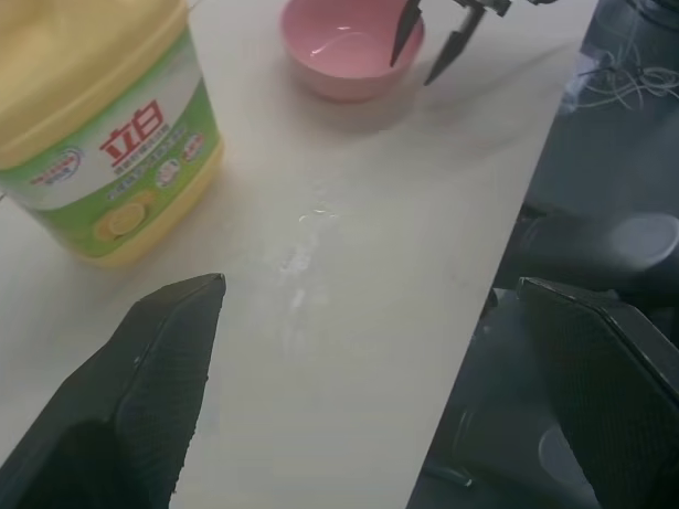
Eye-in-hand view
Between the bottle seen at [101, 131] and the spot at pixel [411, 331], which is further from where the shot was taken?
the spot at pixel [411, 331]
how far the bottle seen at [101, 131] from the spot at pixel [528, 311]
24.7 cm
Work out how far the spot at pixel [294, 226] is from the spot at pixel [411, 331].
13.2 cm
